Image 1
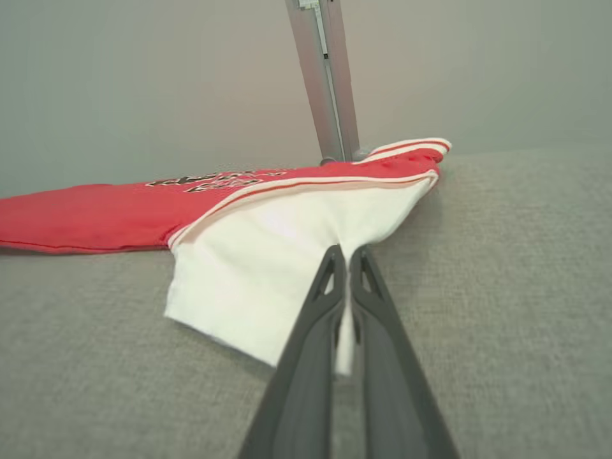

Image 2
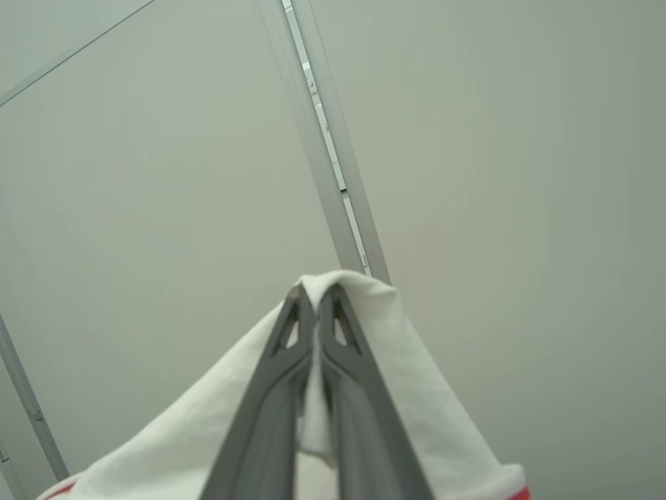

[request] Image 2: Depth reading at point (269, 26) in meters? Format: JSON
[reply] {"estimate_m": 0.561}
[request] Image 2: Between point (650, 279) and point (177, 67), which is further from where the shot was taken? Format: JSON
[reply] {"estimate": "point (177, 67)"}
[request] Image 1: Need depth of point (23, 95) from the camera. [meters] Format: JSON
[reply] {"estimate_m": 0.539}
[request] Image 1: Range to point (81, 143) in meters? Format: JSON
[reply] {"estimate_m": 0.601}
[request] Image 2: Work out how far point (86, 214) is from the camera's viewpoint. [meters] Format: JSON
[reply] {"estimate_m": 0.683}
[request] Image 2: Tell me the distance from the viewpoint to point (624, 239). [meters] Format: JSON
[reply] {"estimate_m": 0.513}
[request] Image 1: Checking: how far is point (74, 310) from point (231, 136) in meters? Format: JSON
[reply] {"estimate_m": 0.387}
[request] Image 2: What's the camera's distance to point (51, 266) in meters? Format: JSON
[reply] {"estimate_m": 0.722}
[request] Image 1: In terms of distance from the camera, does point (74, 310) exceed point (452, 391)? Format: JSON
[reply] {"estimate": true}
